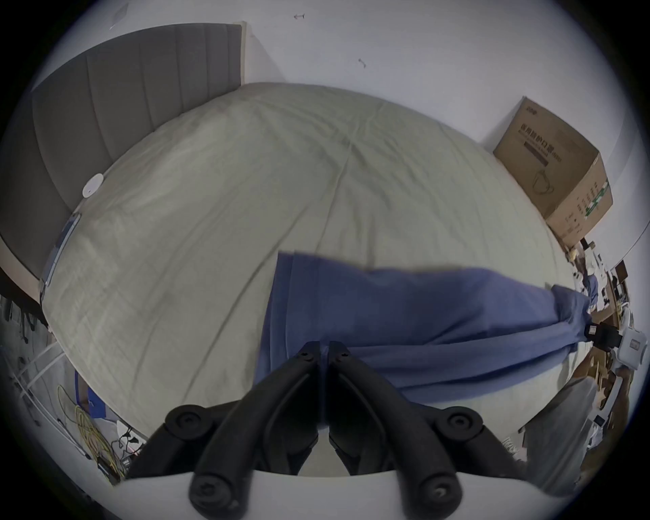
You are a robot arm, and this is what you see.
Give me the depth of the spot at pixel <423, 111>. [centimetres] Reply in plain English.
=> In camera coordinates, the spot at pixel <423, 111> has a depth of 73 cm.
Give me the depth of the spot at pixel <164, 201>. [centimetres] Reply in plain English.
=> In camera coordinates, the spot at pixel <164, 201> has a depth of 18 cm.
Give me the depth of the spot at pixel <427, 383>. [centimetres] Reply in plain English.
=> In camera coordinates, the spot at pixel <427, 383> has a depth of 12 cm.
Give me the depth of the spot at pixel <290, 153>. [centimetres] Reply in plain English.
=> In camera coordinates, the spot at pixel <290, 153> has a depth of 26 cm.
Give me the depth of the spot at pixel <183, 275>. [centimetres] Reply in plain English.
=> In camera coordinates, the spot at pixel <183, 275> has a depth of 14 cm.
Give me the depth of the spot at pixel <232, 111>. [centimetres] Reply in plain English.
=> In camera coordinates, the spot at pixel <232, 111> has a depth of 36 cm.
